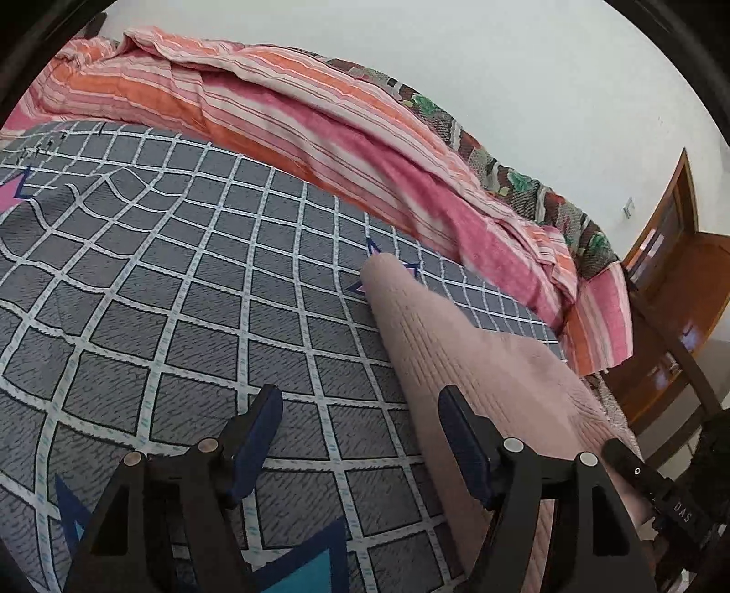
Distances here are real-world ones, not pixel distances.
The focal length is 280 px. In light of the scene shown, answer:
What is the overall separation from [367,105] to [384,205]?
158 mm

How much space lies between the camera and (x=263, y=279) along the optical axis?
207mm

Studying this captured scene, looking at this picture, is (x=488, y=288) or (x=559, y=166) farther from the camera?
(x=559, y=166)

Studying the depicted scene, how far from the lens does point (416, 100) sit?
43.0cm

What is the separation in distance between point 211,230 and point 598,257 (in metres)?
0.76

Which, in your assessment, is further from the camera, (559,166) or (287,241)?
(559,166)

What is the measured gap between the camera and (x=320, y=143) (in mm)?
321

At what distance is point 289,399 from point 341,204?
0.853 ft

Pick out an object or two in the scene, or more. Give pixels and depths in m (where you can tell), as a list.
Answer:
- grey checked bedspread (183, 283): 0.152 m
- pink ribbed sweater (479, 356)

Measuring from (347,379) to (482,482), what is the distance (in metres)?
0.11

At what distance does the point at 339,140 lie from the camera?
323mm

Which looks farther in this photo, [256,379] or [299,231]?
[299,231]

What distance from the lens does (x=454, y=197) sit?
0.39 meters

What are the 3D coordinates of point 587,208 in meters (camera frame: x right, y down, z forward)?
(0.701, -0.336, 0.607)

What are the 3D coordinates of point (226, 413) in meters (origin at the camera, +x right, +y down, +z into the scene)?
(-0.057, 0.041, 0.106)

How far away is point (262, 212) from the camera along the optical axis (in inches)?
10.18

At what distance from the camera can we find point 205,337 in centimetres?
13.3

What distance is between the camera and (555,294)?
51.6 cm
